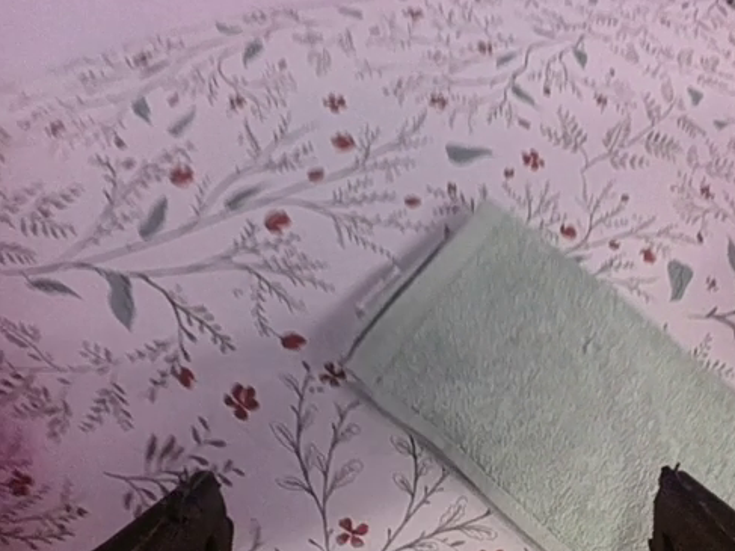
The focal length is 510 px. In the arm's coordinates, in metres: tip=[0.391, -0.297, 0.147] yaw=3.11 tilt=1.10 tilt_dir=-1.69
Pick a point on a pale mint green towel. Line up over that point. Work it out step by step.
Pale mint green towel: pixel (506, 355)
Going straight down, the gripper lands at: (395, 546)
Gap right in the picture ~ 0.054 m
Gap up in the picture ~ 0.096 m
Picture right, in the arm's axes = (cos(yaw), sin(yaw)) = (cos(3.11), sin(3.11)) = (-1.000, 0.032)
Picture up, in the arm's axes = (-sin(yaw), cos(yaw)) = (-0.032, -1.000)
Move = gap right * picture right + gap up * picture up = 0.054 * (-1.000, 0.032) + 0.096 * (-0.032, -1.000) = (-0.057, -0.094) m
Goal = tip + move = (0.391, -0.297) + (-0.057, -0.094) = (0.334, -0.391) m
Length of the move = sqrt((-0.057)**2 + (-0.094)**2) = 0.110 m
Lined up before the move (within 0.02 m)? 0.110 >= 0.02, so no
